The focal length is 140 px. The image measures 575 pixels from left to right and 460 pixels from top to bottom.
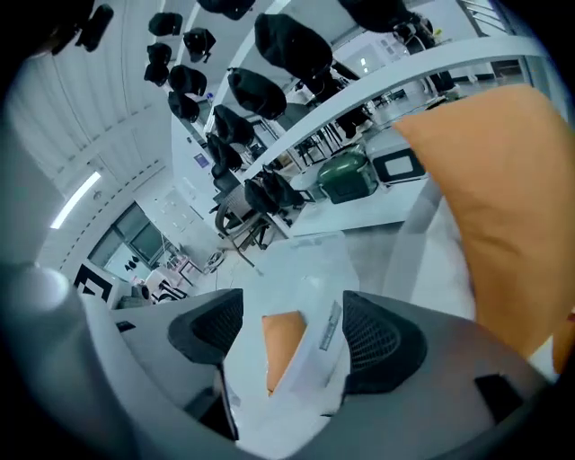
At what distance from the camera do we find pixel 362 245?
68.6 cm

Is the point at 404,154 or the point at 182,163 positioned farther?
the point at 182,163

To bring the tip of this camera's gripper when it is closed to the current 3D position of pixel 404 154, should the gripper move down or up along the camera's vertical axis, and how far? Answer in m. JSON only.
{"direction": "up", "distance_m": 0.360}

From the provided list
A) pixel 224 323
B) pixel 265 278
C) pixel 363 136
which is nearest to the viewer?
pixel 224 323

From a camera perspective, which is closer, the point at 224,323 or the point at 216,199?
the point at 224,323

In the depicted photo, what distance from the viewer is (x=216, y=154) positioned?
650 millimetres

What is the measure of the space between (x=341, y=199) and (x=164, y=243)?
412.6 cm

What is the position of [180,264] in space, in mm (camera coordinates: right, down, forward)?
(-2589, 936, 2711)

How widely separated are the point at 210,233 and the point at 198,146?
2826 millimetres

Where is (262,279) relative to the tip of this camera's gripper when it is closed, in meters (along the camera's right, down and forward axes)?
(-0.197, 0.385, 0.942)

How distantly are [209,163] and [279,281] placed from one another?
4.365 meters

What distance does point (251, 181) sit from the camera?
744 mm

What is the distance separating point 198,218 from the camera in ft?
10.069

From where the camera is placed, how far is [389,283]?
0.170 m

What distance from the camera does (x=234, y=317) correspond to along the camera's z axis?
74mm

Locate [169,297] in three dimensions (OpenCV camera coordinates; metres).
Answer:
(-1.931, 1.177, 1.647)

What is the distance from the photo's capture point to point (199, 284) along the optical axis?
216.5 centimetres

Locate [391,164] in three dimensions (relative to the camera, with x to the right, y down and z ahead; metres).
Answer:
(0.481, -0.284, 0.516)

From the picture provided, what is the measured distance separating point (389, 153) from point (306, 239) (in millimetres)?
541

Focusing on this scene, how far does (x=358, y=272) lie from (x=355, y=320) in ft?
2.053

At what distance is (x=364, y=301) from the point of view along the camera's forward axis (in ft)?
0.219

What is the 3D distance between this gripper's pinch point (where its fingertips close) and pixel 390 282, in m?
0.176

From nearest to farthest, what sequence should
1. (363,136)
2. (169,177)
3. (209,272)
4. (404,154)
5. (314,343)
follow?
1. (314,343)
2. (404,154)
3. (363,136)
4. (209,272)
5. (169,177)

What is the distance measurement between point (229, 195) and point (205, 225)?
8.022 feet

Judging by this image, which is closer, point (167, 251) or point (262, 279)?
point (262, 279)

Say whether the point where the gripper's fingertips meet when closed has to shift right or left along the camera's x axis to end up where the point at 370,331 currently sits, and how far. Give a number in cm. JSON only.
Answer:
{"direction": "right", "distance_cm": 5.0}

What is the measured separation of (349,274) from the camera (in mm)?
482
